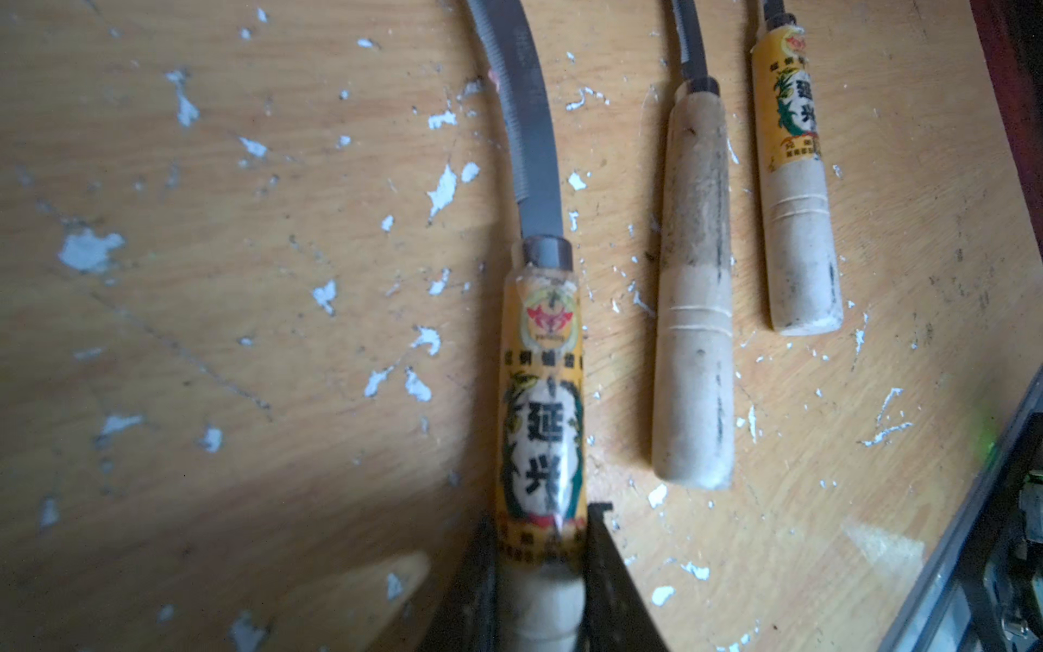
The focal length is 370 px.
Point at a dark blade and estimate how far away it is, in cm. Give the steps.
Pixel: (501, 23)
Opposite edges: (505, 120), (549, 110)
Size in the image = sqrt((549 - 505)**2 + (120 - 110)**2) = 45 px
Real size ~ 1.2 cm
Distance = focal length * real size / size in the image = 370 * 1.2 / 45 = 9.9 cm
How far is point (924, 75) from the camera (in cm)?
27.7
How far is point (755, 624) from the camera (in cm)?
13.8
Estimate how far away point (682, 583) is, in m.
0.125
